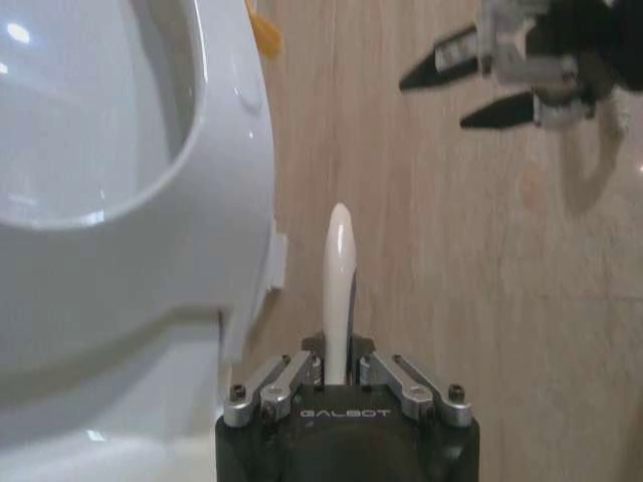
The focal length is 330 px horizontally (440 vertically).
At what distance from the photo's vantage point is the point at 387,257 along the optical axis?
597 millimetres

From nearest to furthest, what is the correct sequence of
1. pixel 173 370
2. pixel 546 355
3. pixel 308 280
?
pixel 173 370, pixel 546 355, pixel 308 280

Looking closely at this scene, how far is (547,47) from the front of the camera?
19.1cm

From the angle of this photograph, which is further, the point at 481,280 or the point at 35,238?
the point at 481,280

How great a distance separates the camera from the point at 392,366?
0.145 metres

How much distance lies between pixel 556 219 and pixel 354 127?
0.382 m

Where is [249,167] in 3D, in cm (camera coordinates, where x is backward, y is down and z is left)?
(-29.9, -5.3, 6.8)

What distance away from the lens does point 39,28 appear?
0.256m

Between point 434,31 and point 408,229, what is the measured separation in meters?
0.286

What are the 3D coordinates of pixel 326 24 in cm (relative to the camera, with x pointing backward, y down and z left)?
(-76.5, -39.0, -0.4)

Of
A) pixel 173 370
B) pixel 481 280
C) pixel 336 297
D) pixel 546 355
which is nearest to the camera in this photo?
pixel 336 297

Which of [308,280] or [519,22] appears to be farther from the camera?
[308,280]

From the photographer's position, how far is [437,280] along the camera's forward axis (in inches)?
21.21

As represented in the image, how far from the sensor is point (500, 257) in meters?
0.489

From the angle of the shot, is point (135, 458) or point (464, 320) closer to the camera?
point (135, 458)

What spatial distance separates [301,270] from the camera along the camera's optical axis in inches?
27.65

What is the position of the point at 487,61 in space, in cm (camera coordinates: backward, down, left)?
(-19.7, -8.4, -10.0)

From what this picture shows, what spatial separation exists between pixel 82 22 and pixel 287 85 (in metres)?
0.563

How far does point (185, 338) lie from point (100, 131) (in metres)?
0.153

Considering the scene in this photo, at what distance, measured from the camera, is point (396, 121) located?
2.043ft

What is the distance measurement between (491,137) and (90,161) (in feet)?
1.747

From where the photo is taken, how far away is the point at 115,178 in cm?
27.8

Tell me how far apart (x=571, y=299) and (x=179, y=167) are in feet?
1.606
